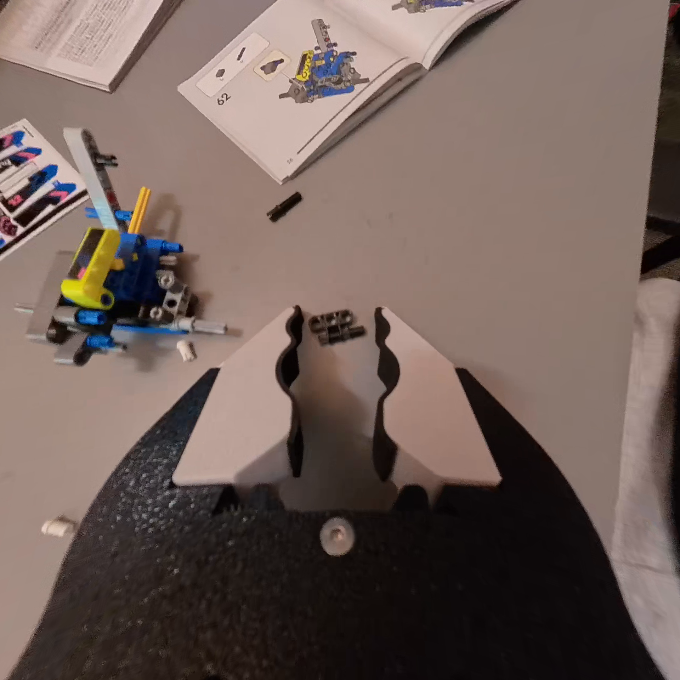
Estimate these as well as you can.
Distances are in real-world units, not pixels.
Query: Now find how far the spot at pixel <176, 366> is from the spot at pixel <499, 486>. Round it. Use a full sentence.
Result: A string stretched from the spot at pixel <499, 486> to the spot at pixel <176, 366> would measure 15 cm.
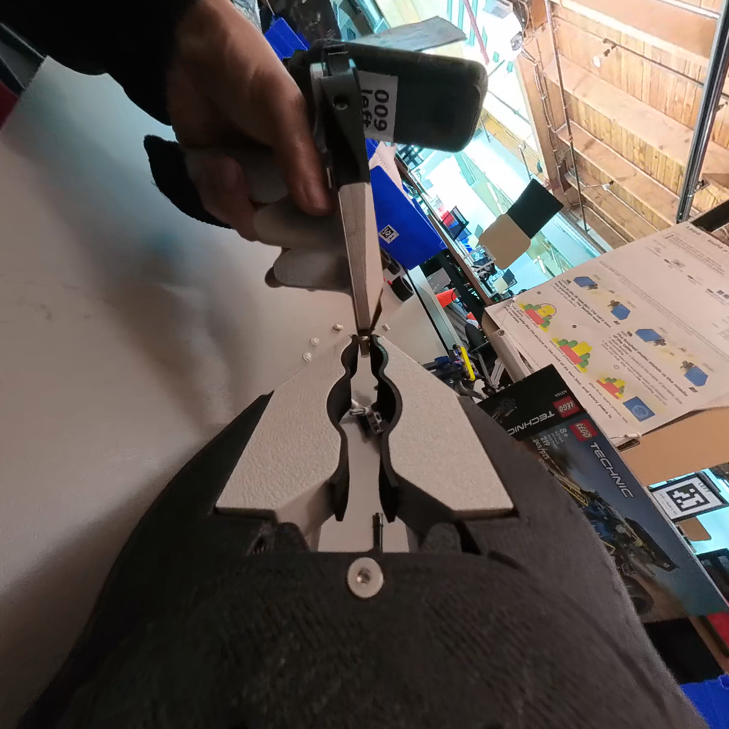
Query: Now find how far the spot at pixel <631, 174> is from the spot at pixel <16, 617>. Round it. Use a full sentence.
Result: A string stretched from the spot at pixel <16, 617> to the spot at pixel <631, 174> would measure 718 cm.
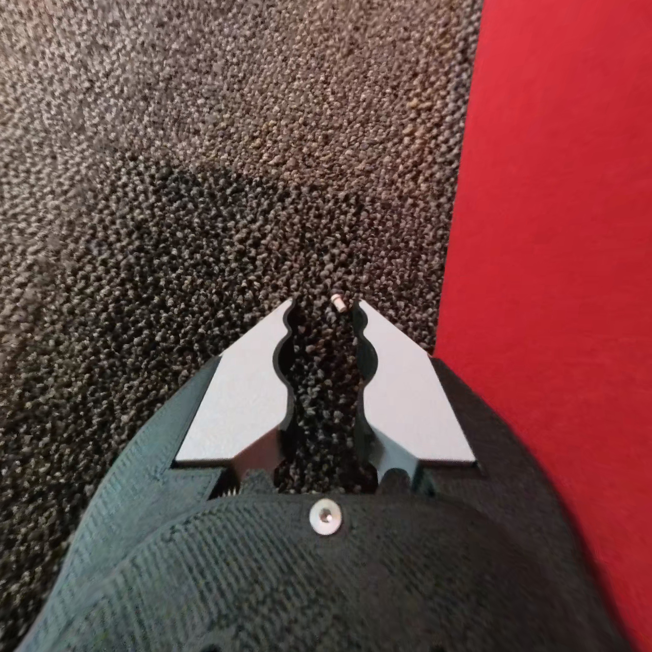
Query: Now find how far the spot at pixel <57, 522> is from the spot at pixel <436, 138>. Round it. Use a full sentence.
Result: A string stretched from the spot at pixel <436, 138> to the spot at pixel <57, 522> would measure 30 cm.
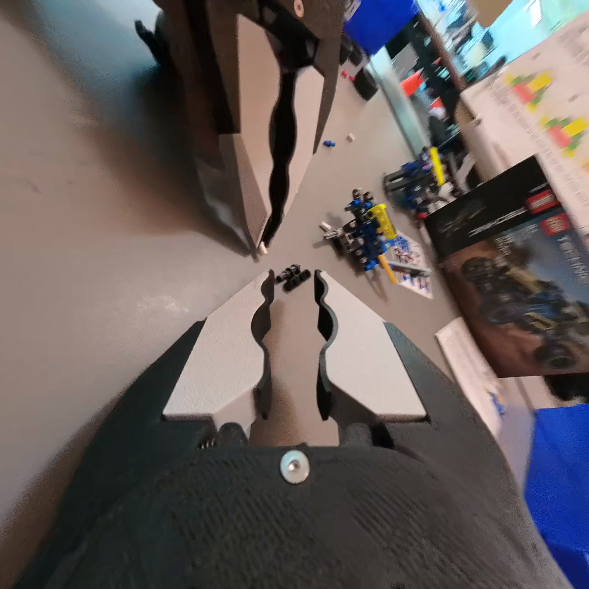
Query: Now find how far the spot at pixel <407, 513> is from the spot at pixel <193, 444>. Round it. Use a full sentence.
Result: A string stretched from the spot at pixel <193, 444> to the spot at pixel <407, 513> would measure 5 cm.
